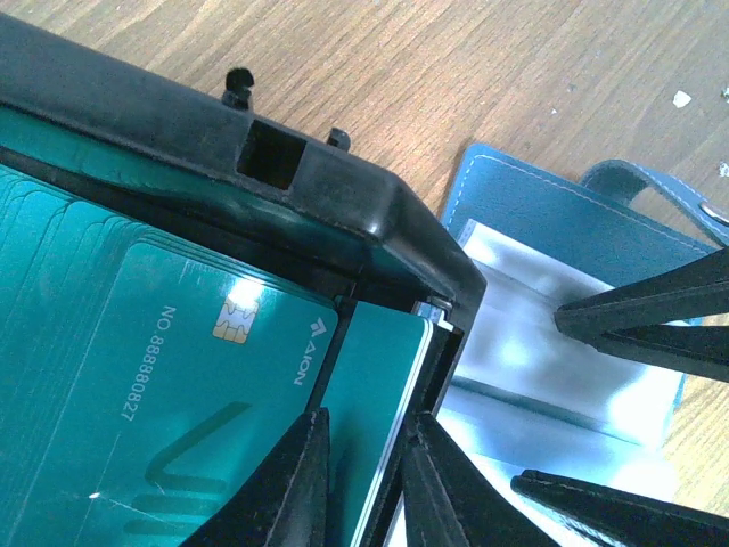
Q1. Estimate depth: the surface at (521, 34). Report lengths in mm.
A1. Roughly 145 millimeters.

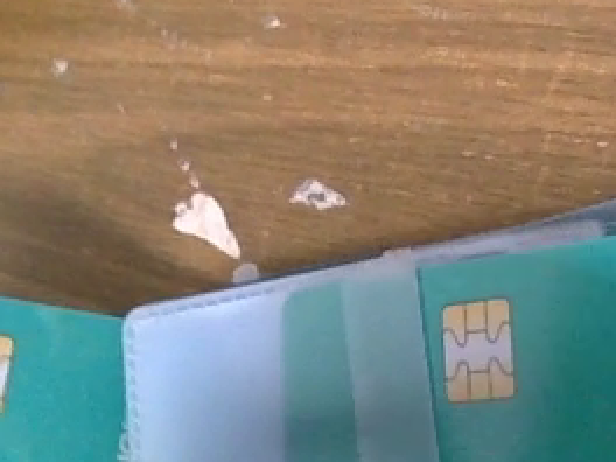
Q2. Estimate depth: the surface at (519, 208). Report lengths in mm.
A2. Roughly 121 millimeters.

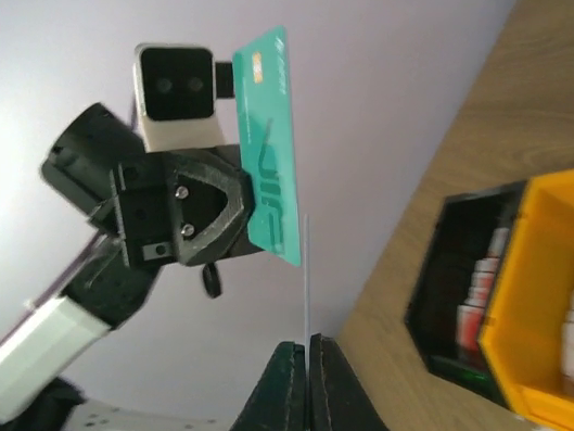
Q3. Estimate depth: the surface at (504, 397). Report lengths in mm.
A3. Roughly 315 millimeters.

